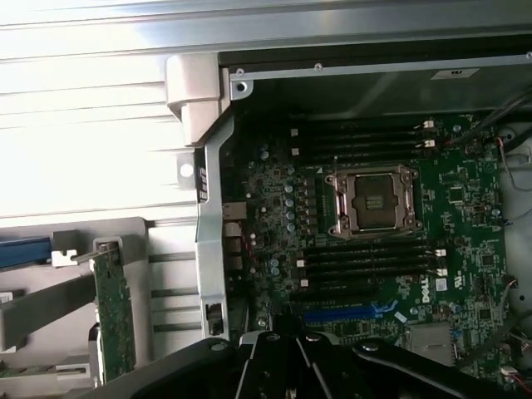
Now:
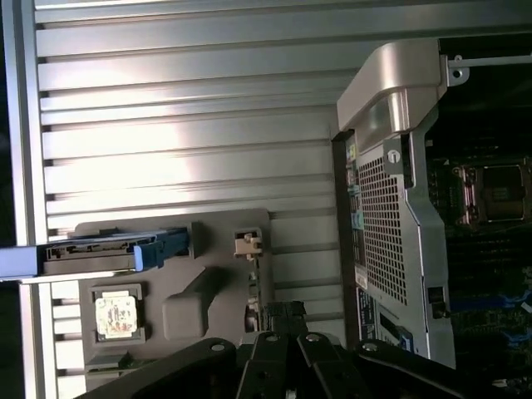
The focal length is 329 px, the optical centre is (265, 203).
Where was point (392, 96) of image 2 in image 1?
[182, 109]
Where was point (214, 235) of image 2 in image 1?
[89, 244]
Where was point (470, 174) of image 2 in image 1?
[341, 183]
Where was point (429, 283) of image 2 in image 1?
[206, 300]
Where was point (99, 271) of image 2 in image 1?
out of view
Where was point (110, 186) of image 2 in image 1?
out of view
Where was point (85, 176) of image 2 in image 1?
out of view
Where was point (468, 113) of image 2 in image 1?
[342, 120]
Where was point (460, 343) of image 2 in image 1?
hidden
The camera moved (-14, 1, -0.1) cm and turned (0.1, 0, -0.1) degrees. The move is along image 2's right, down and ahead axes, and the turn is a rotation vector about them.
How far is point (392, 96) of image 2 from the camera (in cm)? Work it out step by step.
Same point in image 1: (182, 109)
Lens distortion: small
With the camera's turn undone = (182, 109) rotated by (-0.1, 0, 0.1) degrees = (182, 109)
Shift in x = 182 - 392 = -210 px
Pixels from centre = 182 - 265 = -83 px
Depth = (focal length * move right - pixels from centre * move ahead) / shift = (329 * (-14) - (-83) * (-0.1)) / (-210) = (-4606 - 8.3) / (-210) = -4614.3 / (-210) = 22.0 cm
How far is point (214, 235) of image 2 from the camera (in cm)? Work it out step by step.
Same point in image 1: (89, 244)
Lens distortion: small
With the camera's turn undone = (89, 244) rotated by (-0.1, 0, 0.1) degrees = (89, 244)
Shift in x = 89 - 214 = -125 px
Pixels from centre = 89 - 265 = -176 px
Depth = (focal length * move right - pixels from centre * move ahead) / shift = (329 * (-14) - (-176) * (-0.1)) / (-125) = (-4606 - 17.6) / (-125) = -4623.6 / (-125) = 37.0 cm
